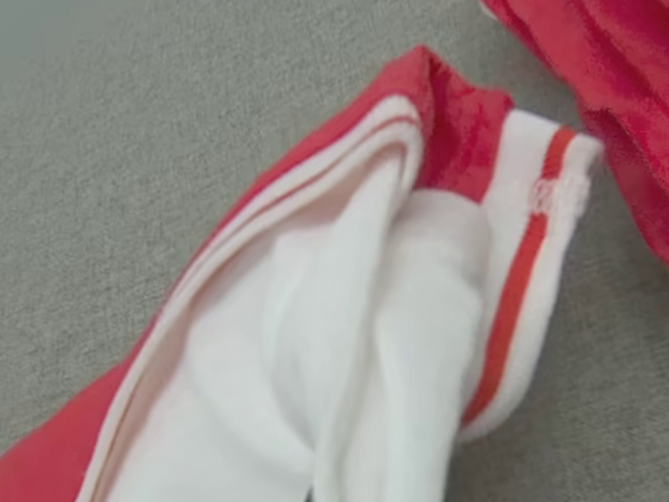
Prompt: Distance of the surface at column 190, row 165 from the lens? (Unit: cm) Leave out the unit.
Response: 24

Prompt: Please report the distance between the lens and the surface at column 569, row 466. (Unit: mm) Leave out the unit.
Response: 136

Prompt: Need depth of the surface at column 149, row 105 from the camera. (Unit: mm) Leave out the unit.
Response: 276

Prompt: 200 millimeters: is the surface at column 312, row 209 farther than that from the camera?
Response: no

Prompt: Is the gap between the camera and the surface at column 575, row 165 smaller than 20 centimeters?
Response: yes

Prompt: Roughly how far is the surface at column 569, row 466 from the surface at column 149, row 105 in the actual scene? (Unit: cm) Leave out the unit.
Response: 20

